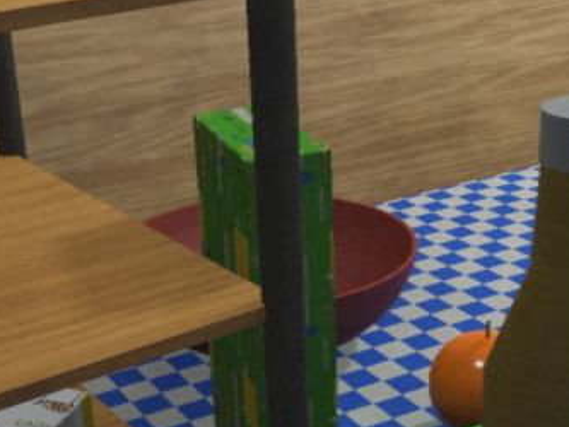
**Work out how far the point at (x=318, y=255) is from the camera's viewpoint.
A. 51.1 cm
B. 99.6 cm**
A

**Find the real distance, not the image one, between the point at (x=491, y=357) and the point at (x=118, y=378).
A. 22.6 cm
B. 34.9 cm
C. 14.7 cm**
B

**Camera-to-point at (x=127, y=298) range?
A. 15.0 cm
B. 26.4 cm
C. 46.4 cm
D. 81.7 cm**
C

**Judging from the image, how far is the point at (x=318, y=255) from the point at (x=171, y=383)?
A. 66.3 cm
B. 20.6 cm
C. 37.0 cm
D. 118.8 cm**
B

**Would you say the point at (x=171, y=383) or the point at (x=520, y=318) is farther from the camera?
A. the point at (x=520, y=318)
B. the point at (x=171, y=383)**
B

